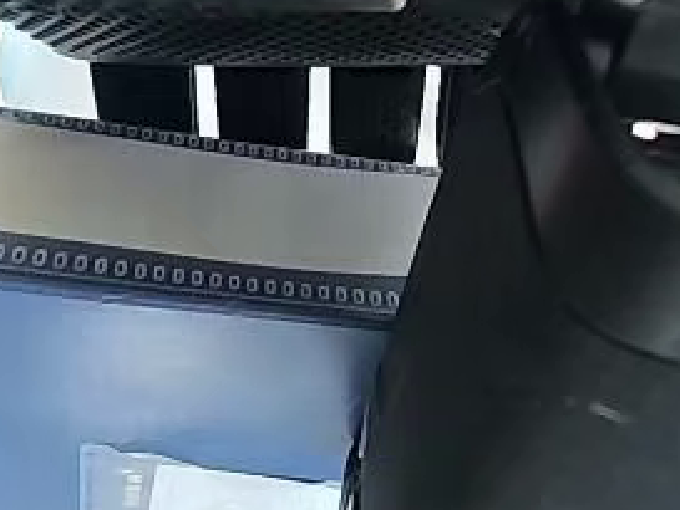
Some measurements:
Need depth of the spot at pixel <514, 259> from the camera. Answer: 0.064 m
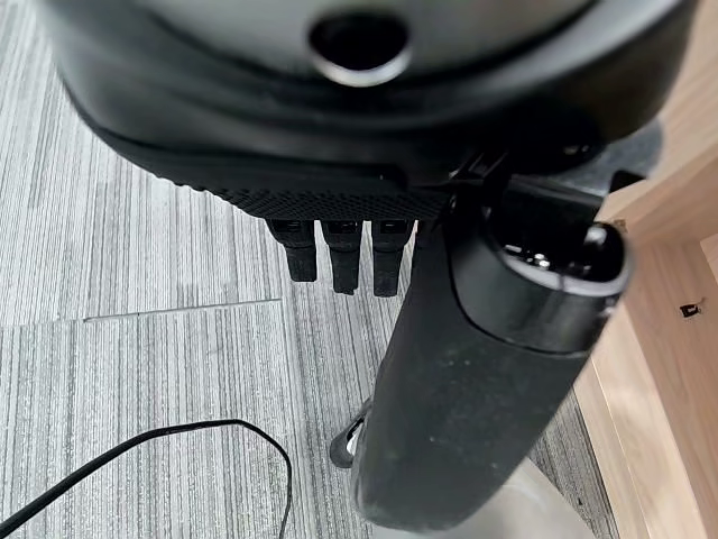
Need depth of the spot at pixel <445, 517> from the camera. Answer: 0.086 m
